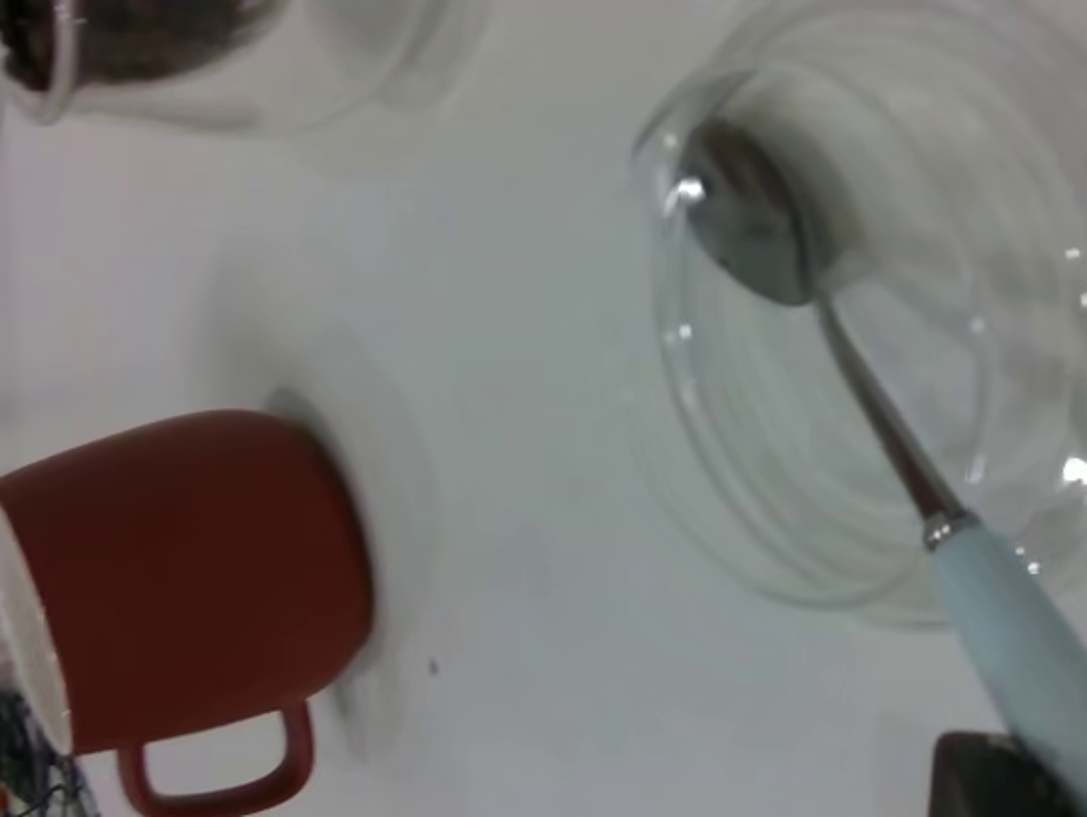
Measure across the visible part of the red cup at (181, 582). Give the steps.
Real size ≈ 12.5 cm
Endpoints: (138, 429), (247, 814)
Size in pixels = sqrt((247 - 138)^2 + (814 - 429)^2) = 400 px
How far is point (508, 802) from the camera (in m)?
0.325
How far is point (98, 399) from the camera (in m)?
0.577
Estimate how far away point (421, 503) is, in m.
0.322
